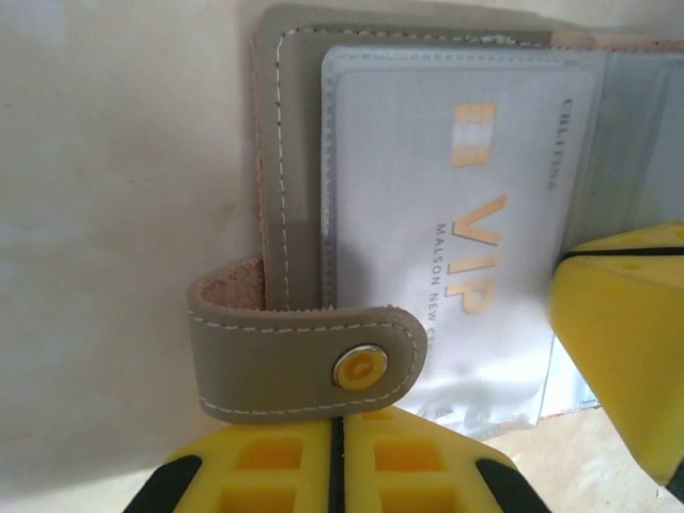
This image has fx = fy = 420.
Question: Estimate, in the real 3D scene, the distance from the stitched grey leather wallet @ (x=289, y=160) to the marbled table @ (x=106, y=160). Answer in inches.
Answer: roughly 1.2 inches

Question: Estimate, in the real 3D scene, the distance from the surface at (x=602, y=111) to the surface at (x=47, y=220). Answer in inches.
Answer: roughly 4.3 inches

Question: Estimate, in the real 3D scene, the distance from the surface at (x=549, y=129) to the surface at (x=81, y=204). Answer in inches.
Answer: roughly 3.4 inches

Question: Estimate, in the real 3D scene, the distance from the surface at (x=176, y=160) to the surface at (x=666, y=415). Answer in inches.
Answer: roughly 3.6 inches

